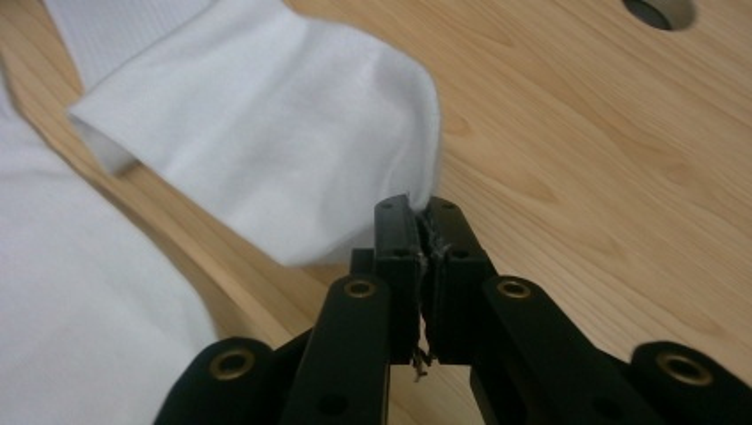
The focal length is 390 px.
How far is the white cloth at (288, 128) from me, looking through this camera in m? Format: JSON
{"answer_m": 0.15}
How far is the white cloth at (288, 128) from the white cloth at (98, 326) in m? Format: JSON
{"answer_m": 0.10}
